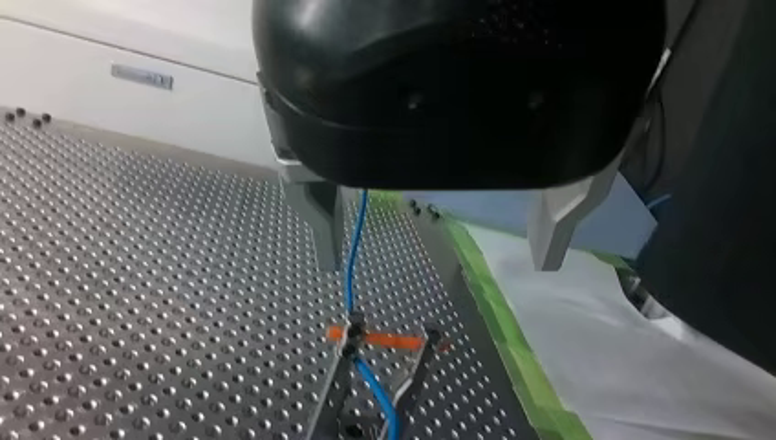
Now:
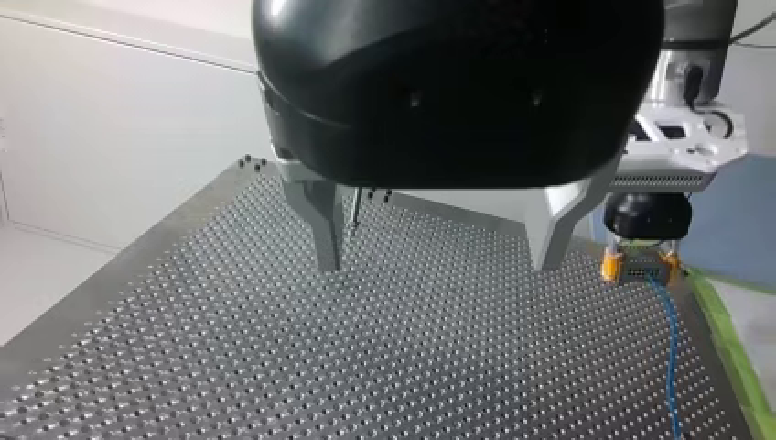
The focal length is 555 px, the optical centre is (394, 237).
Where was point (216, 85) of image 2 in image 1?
out of view
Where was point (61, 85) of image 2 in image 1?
out of view
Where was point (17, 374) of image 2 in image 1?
out of view
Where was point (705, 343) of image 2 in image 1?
[454, 277]
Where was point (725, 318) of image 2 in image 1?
[477, 255]
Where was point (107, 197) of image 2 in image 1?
out of view
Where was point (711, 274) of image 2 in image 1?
[463, 218]
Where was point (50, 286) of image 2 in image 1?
out of view
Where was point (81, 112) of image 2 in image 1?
out of view
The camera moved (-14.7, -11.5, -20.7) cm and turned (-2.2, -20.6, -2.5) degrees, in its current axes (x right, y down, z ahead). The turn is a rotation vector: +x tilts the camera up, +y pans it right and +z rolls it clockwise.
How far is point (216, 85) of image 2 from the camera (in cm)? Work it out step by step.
In image 1: out of view, so can't triangulate
Depth ≈ 156.4 cm
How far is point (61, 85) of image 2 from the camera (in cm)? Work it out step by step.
In image 1: out of view, so can't triangulate
Depth ≈ 167.3 cm
